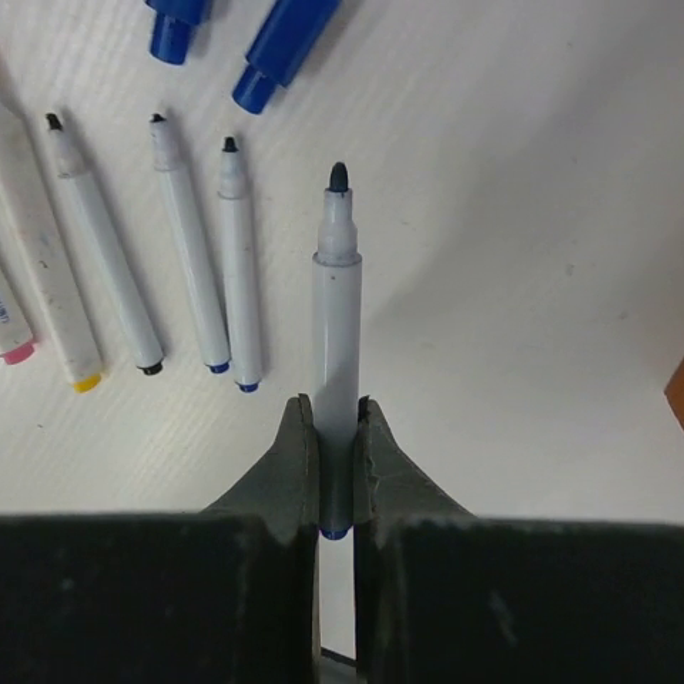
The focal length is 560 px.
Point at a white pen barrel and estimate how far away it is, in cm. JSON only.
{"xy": [96, 224], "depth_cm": 16.2}
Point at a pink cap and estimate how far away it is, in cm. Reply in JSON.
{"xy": [13, 356], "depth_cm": 19.0}
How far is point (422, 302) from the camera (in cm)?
17.7
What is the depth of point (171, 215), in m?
0.158
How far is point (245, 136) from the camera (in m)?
0.149
